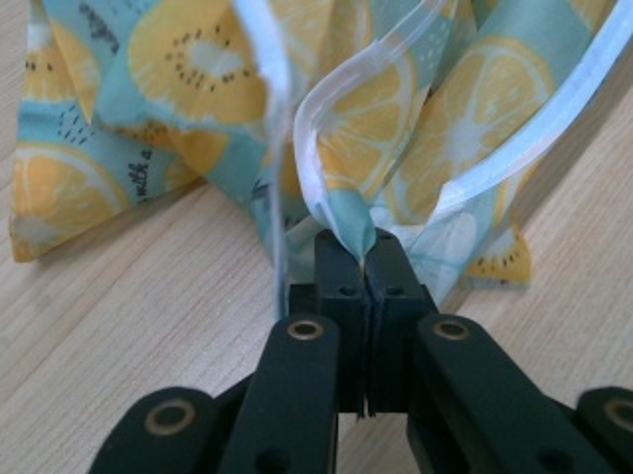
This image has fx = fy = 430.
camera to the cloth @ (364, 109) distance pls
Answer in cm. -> About 10.4 centimeters.
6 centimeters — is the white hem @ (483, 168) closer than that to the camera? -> No.
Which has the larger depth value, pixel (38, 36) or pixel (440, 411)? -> Pixel (38, 36).
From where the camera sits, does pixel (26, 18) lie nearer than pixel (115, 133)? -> No.
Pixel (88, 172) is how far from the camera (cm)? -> About 12.6 centimeters.
